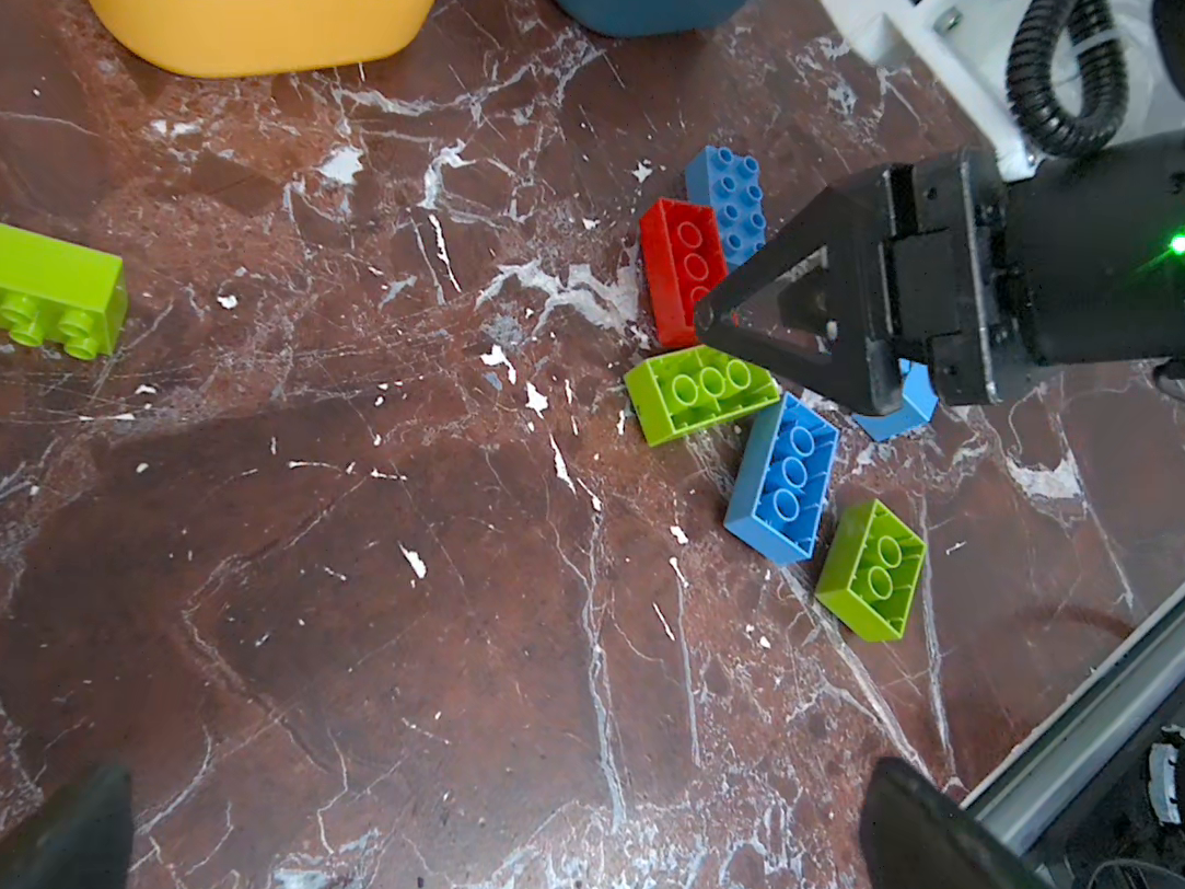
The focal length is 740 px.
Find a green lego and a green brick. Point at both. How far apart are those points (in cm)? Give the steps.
Green lego: pixel (692, 391), depth ≈ 31.7 cm
Green brick: pixel (874, 555), depth ≈ 32.7 cm
Offset in the image plane ≈ 10.8 cm
Depth offset = 32.7 − 31.7 = 1.0 cm
Distance = √(offset in the image plane² + depth offset²) = √(10.8² + 1.0²) = 10.8 cm
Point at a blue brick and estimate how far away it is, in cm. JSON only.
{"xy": [779, 491], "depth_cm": 31.6}
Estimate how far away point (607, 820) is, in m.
0.264
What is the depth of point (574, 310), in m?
0.335
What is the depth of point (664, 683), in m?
0.291
